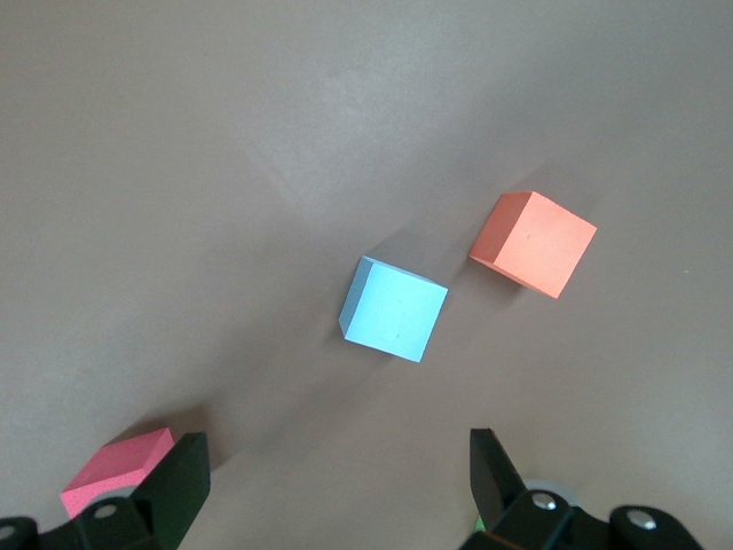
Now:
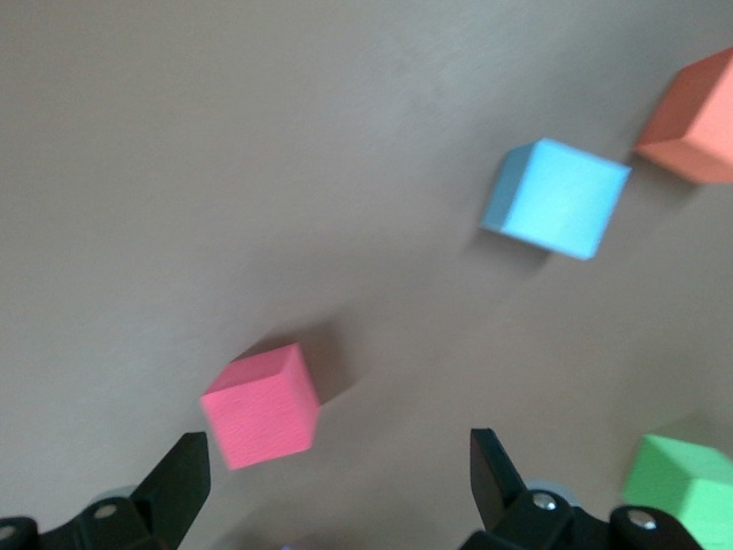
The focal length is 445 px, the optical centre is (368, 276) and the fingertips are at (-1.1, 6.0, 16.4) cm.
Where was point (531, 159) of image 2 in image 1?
[370, 278]
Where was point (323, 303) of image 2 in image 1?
[195, 389]
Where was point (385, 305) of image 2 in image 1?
[254, 390]
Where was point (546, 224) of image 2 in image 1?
[382, 333]
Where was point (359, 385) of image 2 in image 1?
[233, 460]
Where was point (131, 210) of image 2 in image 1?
out of view
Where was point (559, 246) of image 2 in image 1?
[394, 352]
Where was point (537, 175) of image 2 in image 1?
[373, 293]
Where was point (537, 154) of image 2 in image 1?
[374, 274]
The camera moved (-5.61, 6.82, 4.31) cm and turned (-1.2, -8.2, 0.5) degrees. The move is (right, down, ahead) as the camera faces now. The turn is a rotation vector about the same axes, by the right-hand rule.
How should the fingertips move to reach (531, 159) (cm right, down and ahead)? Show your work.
Same point in image 1: (370, 278)
Lens distortion: small
With the camera's turn undone = (370, 278) rotated by (1.2, 8.2, -0.5) degrees = (434, 268)
Shift in y = 268 - 159 = 109 px
Pixels from centre = 268 - 276 = -8 px
Depth = (focal length * move down - pixels from centre * move ahead) / shift = (445 * 6.82 - (-8) * 4.31) / 109 = (3034.9 - (-34.48)) / 109 = 3069.38 / 109 = 28.2 cm
Right of the camera: about 10.4 cm
Down from the camera: about -7.5 cm
Offset = (right, down, depth) - fingertips = (10.4, -7.5, 28.2) - (-1.1, 6.0, 16.4) = (11.5, -13.5, 11.8) cm
Between the fingers? no
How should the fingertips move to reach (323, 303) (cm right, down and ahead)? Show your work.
Same point in image 1: (195, 389)
Lens distortion: small
With the camera's turn undone = (195, 389) rotated by (1.2, 8.2, -0.5) degrees = (266, 376)
Shift in y = 376 - 303 = 73 px
Pixels from centre = 376 - 276 = 100 px
Depth = (focal length * move down - pixels from centre * move ahead) / shift = (445 * 6.82 - 100 * 4.31) / 73 = (3034.9 - 431) / 73 = 2603.9 / 73 = 35.7 cm
Right of the camera = (x - centre x) * depth / focal length = (323 - 368) * 35.7 / 445 = -3.6 cm
Down from the camera = (y - centre y) * depth / focal length = (303 - 276) * 35.7 / 445 = 2.2 cm
Offset = (right, down, depth) - fingertips = (-3.6, 2.2, 35.7) - (-1.1, 6.0, 16.4) = (-2.5, -3.8, 19.3) cm
Between the fingers? no
